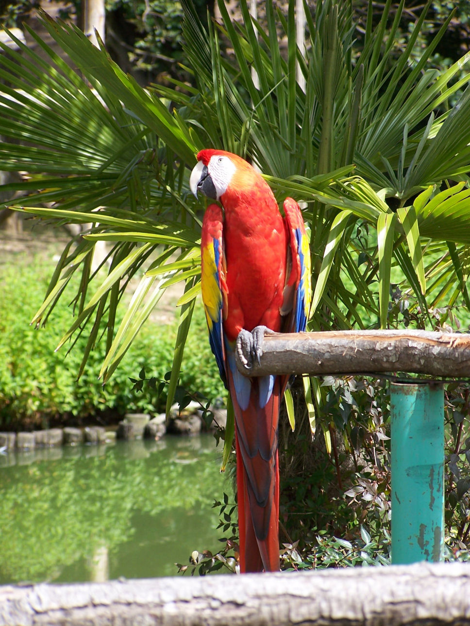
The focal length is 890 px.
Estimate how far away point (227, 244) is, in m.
1.863
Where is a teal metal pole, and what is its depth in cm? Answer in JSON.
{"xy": [416, 471], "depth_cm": 147.1}
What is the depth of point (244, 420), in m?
1.744
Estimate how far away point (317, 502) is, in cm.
222.0
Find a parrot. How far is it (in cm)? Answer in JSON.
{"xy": [252, 311], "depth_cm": 186.8}
